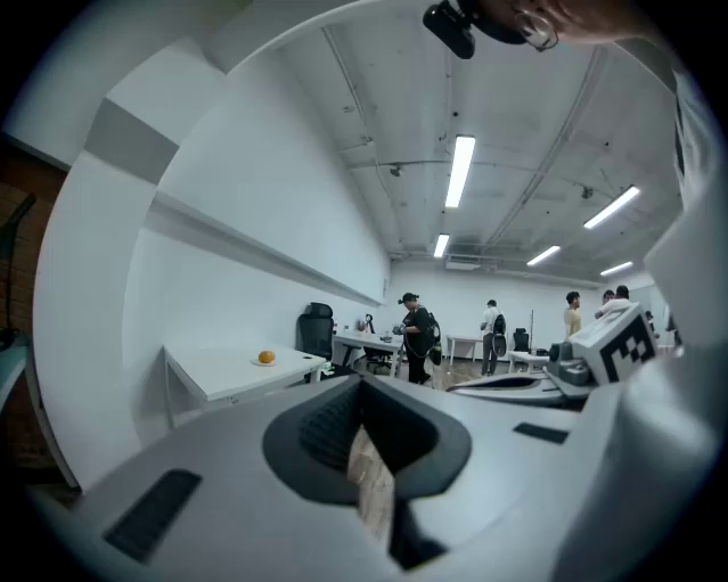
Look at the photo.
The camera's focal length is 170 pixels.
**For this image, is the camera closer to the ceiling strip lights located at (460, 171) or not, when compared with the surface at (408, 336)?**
yes

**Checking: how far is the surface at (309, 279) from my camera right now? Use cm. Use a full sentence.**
The distance between the lens and the surface at (309, 279) is 181.9 cm.

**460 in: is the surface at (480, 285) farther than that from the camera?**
no

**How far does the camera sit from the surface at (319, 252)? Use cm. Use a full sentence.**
The distance from the camera to the surface at (319, 252) is 168.1 cm.

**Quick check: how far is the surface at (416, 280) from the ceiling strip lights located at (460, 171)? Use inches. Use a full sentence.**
The distance from the surface at (416, 280) to the ceiling strip lights located at (460, 171) is 149.9 in.

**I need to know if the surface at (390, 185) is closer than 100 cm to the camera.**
no

